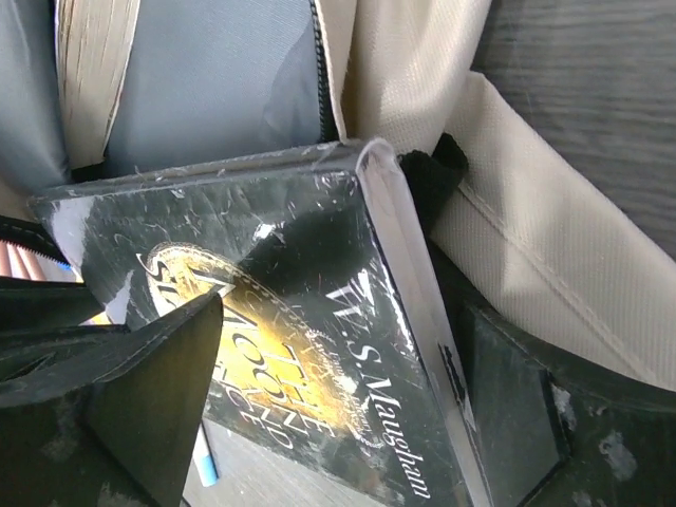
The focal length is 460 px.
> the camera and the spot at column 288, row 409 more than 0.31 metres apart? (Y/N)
N
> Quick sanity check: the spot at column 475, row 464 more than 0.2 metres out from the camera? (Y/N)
N
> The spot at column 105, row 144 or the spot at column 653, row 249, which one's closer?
the spot at column 653, row 249
